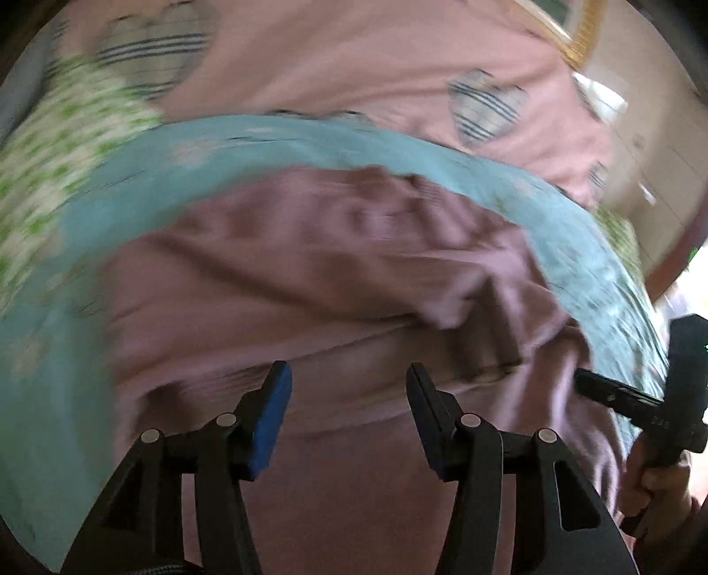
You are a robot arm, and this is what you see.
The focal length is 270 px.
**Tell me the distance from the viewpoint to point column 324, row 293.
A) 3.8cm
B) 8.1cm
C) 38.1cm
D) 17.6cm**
D

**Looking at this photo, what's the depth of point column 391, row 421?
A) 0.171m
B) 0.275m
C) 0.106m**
A

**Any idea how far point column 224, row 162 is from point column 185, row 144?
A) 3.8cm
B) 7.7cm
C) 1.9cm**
B

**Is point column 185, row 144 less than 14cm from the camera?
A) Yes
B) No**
B

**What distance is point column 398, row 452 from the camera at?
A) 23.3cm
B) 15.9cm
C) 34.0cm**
B

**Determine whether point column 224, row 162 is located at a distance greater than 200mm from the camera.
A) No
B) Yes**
B

